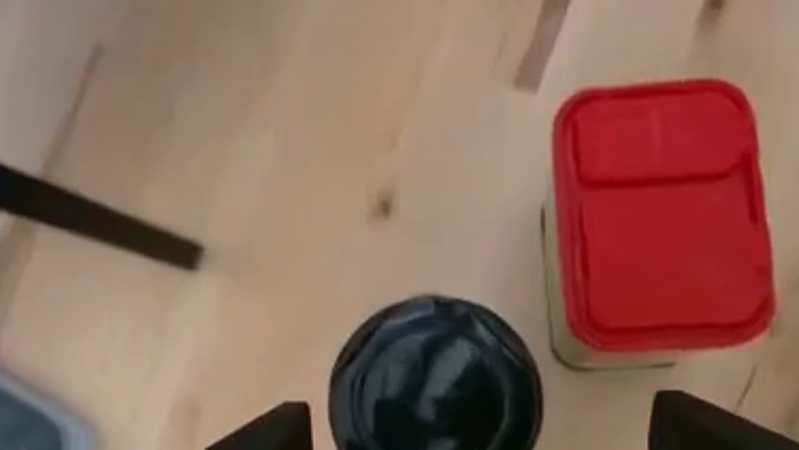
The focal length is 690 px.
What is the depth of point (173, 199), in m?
0.269
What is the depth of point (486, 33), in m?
0.262
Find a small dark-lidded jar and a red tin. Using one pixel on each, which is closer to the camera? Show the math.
Small dark-lidded jar: pixel (435, 402), depth ≈ 13.8 cm
Red tin: pixel (661, 220), depth ≈ 16.1 cm
Comparison: 13.8 < 16.1
Closer to the camera: small dark-lidded jar
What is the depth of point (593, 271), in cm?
16.1
